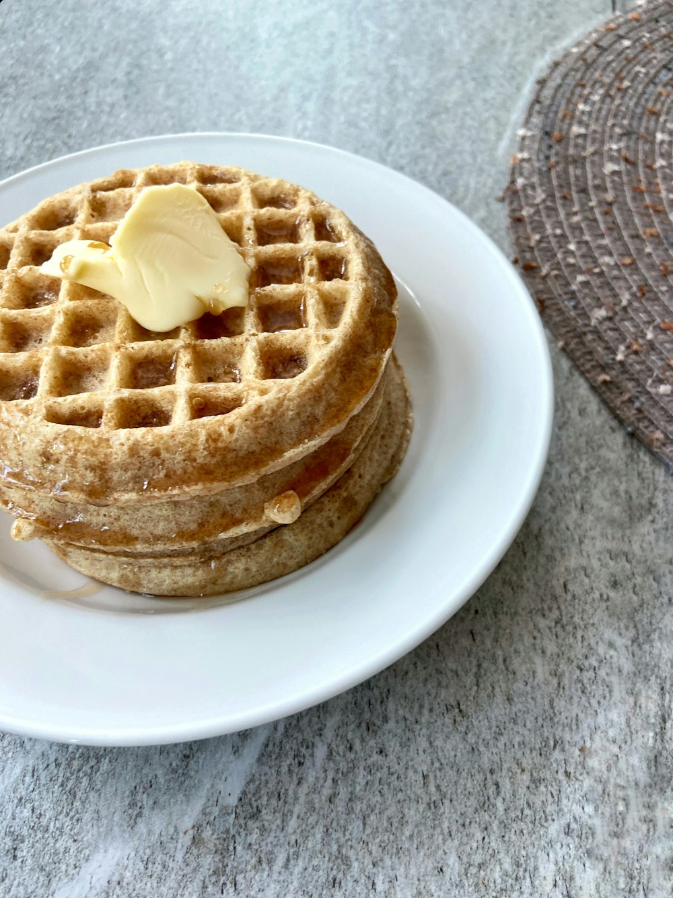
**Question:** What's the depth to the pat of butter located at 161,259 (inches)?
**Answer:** 9.9 inches.

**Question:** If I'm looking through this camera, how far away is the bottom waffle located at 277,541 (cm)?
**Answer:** 26.4 centimetres.

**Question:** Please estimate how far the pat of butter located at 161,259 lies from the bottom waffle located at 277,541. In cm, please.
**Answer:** 7.0 centimetres.

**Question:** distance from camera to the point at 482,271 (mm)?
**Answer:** 306 millimetres.

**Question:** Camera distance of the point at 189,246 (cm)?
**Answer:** 25.7 centimetres.

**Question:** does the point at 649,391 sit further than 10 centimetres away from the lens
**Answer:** Yes.

